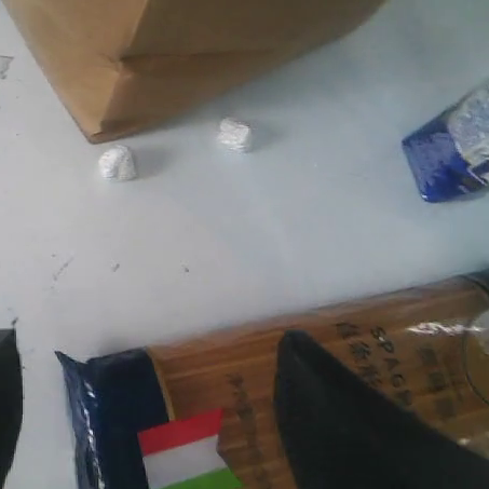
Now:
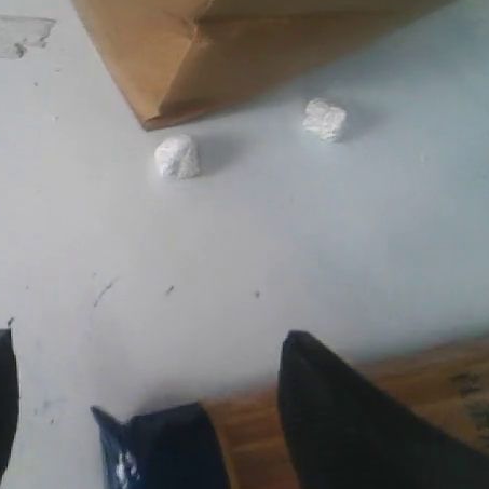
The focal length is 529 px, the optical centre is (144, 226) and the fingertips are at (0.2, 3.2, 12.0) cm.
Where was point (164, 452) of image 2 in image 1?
[113, 379]
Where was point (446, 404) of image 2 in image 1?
[335, 343]
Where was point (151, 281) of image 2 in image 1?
[100, 260]
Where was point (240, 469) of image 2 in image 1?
[172, 390]
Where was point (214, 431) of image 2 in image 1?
[152, 365]
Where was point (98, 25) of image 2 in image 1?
[48, 61]
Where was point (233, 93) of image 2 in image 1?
[159, 113]
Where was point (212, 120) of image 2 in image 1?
[145, 135]
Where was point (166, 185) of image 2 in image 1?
[109, 186]
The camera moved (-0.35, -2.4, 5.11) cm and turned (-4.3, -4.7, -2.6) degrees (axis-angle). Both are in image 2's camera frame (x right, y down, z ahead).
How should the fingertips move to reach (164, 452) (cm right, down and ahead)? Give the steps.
In image 1: (113, 379)
Lens distortion: small
Corrected for the turn = (113, 379) rotated by (4.3, 4.7, 2.6) degrees = (151, 336)
Shift in y = 336 - 452 = -116 px
Pixels from centre = 336 - 226 = 110 px
Depth = (focal length × move down - pixels from centre × move ahead) / shift = (529 × (-2.4) - 110 × 5.11) / (-116) = (-1269.6 - 562.1) / (-116) = -1831.7 / (-116) = 15.8 cm
Right of the camera = (x - centre x) × depth / focal length = (164 - 144) × 15.8 / 529 = 0.6 cm
Down from the camera = (y - centre y) × depth / focal length = (452 - 226) × 15.8 / 529 = 6.8 cm
Offset = (right, down, depth) - fingertips = (0.6, 6.8, 15.8) - (0.2, 3.2, 12.0) = (0.4, 3.6, 3.8) cm
If I closed now, would that point be between the fingertips? no
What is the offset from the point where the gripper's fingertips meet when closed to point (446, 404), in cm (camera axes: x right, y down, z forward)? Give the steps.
In image 1: (335, 343)
Lens distortion: small
Corrected for the turn = (335, 343) rotated by (4.3, 4.7, 2.6) degrees = (378, 315)
Shift in y = 315 - 404 = -89 px
Pixels from centre = 315 - 226 = 89 px
Depth = (focal length × move down - pixels from centre × move ahead) / shift = (529 × (-2.4) - 89 × 5.11) / (-89) = (-1269.6 - 454.79) / (-89) = -1724.39 / (-89) = 19.4 cm
Right of the camera ≈ 10.9 cm
Down from the camera ≈ 6.4 cm
Offset = (right, down, depth) - fingertips = (10.9, 6.4, 19.4) - (0.2, 3.2, 12.0) = (10.7, 3.2, 7.4) cm
If I closed now, would that point be between the fingertips? no
